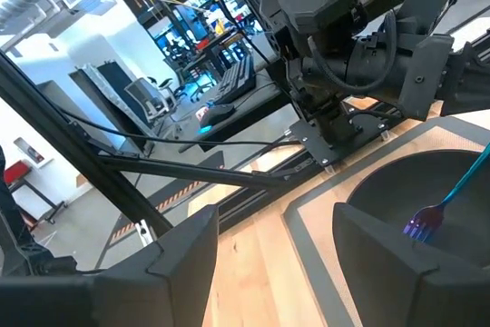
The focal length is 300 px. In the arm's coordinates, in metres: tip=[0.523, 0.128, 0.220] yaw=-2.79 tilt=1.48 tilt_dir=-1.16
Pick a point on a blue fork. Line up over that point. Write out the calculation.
Blue fork: at (426, 221)
Spot straight below the gripper: below the picture
Gap right in the picture ≈ 0.078 m
Gap up in the picture ≈ 0.148 m
Picture right, in the arm's axes = (cos(yaw), sin(yaw)) = (cos(-2.79), sin(-2.79)) = (-0.939, -0.344)
Picture up, in the arm's axes = (-sin(yaw), cos(yaw)) = (0.344, -0.939)
Move = gap right × picture right + gap up × picture up = 0.078 × (-0.939, -0.344) + 0.148 × (0.344, -0.939) = (-0.022, -0.166) m
Goal = tip + move = (0.523, 0.128) + (-0.022, -0.166) = (0.501, -0.038) m
Distance to move = √((-0.022)² + (-0.166)²) = 0.167 m
Lined up already (within 0.02 m)? 0.167 ≥ 0.02, so no
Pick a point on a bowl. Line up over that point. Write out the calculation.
Bowl: at (486, 232)
Spot straight below the gripper: below the picture
Gap right in the picture ≈ 0.114 m
Gap up in the picture ≈ 0.119 m
Picture right, in the arm's axes = (cos(yaw), sin(yaw)) = (cos(-2.79), sin(-2.79)) = (-0.939, -0.344)
Picture up, in the arm's axes = (-sin(yaw), cos(yaw)) = (0.344, -0.939)
Move = gap right × picture right + gap up × picture up = 0.114 × (-0.939, -0.344) + 0.119 × (0.344, -0.939) = (-0.066, -0.151) m
Goal = tip + move = (0.523, 0.128) + (-0.066, -0.151) = (0.457, -0.023) m
Distance to move = √((-0.066)² + (-0.151)²) = 0.165 m
Lined up already (within 0.02 m)? 0.165 ≥ 0.02, so no
